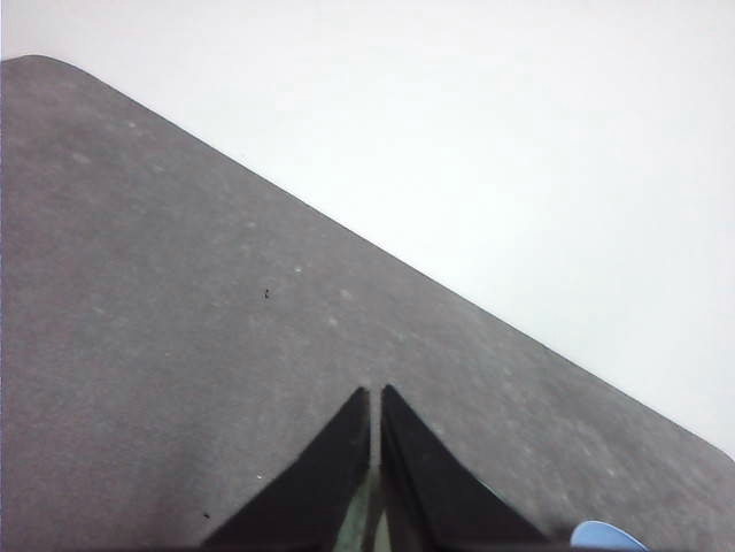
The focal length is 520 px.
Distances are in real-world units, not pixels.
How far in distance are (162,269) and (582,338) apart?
706 mm

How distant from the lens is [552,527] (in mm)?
498

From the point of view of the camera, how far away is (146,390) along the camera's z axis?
33.6cm

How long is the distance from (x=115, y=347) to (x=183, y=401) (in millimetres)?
58

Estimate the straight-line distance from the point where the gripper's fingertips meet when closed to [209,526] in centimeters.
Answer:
22.2

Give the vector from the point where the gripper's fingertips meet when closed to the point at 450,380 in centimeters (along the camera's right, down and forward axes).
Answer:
(8.5, 8.9, 47.7)

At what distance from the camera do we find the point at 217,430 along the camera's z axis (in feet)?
1.133

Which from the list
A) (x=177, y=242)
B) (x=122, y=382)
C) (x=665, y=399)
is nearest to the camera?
(x=122, y=382)

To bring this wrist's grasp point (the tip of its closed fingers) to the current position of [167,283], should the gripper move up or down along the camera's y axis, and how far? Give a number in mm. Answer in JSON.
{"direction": "up", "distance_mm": 24}

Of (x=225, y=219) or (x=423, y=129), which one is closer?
(x=225, y=219)

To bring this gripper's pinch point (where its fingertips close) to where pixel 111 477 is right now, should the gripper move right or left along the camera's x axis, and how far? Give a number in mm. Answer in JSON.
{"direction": "left", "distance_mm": 142}

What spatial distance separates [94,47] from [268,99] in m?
0.209

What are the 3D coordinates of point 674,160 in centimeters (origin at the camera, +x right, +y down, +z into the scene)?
(42.1, -16.4, 73.9)

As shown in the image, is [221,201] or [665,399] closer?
[221,201]

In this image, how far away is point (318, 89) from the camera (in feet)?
2.198

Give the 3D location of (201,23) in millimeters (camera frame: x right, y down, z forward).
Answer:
(-208, -301, 624)

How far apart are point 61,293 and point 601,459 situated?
64.9cm

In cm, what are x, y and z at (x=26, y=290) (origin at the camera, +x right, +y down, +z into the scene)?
(-22.6, 0.9, 33.9)

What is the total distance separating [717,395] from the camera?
37.95 inches

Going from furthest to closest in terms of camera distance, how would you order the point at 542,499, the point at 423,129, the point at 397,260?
the point at 397,260, the point at 423,129, the point at 542,499

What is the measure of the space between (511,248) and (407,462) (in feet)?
2.448

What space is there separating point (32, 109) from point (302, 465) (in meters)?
0.567

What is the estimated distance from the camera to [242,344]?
0.428 metres

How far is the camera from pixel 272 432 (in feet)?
1.223

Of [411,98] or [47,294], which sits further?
[411,98]

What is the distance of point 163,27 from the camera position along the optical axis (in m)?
0.624

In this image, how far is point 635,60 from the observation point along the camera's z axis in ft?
2.205
